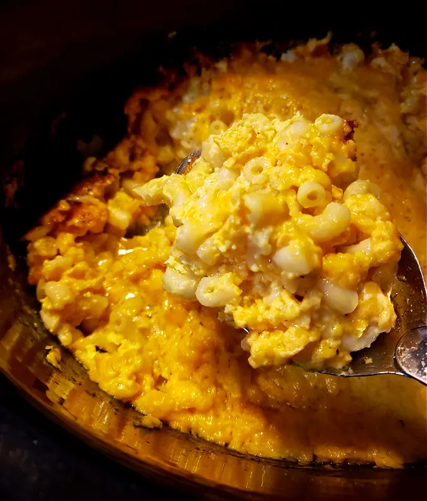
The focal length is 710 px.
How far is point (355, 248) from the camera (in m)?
0.21
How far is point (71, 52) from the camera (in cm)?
26.7
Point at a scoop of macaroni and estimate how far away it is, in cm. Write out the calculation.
Position in the image: (283, 240)
Edges: (211, 136), (359, 348)
Span in pixels = sqrt((359 - 211)^2 + (348 - 136)^2) = 259 px
True span ≈ 7.5 cm
Depth = focal length * true span / span in pixels = 710 * 7.5 / 259 = 20.6 cm
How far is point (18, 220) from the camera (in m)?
0.27
